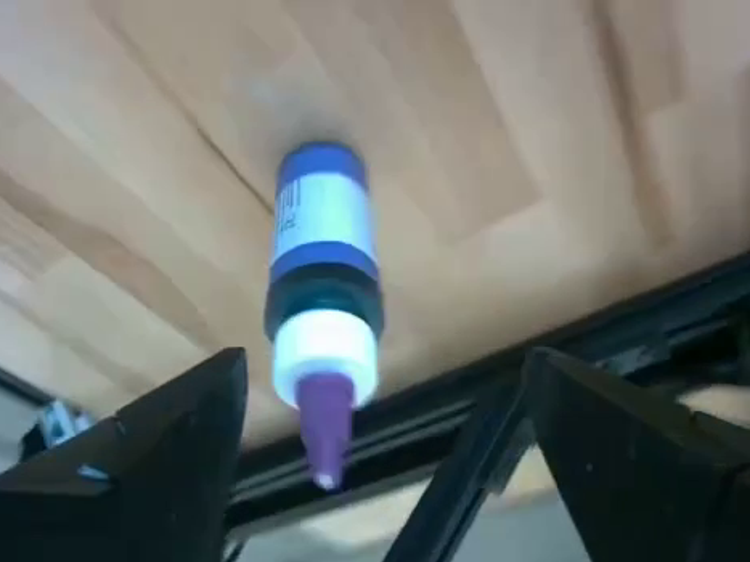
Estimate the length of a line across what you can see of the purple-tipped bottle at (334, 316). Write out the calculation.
Physical size ~ 3.1 cm
Opposite edges: (265, 316), (383, 316)
Size in the image = 383 - 265 = 118 px
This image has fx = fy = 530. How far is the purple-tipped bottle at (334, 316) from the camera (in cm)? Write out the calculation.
Depth = focal length * physical size / size in the image = 530 * 3.1 / 118 = 13.9 cm
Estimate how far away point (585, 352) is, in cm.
24.0
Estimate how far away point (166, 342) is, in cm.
25.8
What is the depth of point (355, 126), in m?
0.183
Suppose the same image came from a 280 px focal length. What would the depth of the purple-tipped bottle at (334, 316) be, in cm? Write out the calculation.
Depth = focal length * physical size / size in the image = 280 * 3.1 / 118 = 7.4 cm
